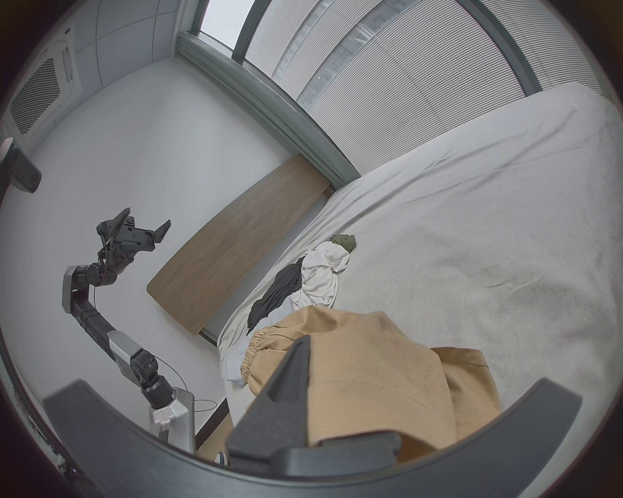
The estimated depth of pixel (397, 203) from the camera is 49.9cm.
The estimated depth of pixel (189, 292) from the camera is 79.1cm.
The estimated depth of pixel (313, 112) from the camera is 112.4cm.
The estimated depth of pixel (247, 121) from the camera is 121.2cm.
The estimated depth of pixel (219, 376) from the camera is 84.3cm.
The estimated depth of pixel (367, 138) from the camera is 106.2cm.
As the crow flies, pixel (247, 121) to pixel (367, 138) is 104.1cm.
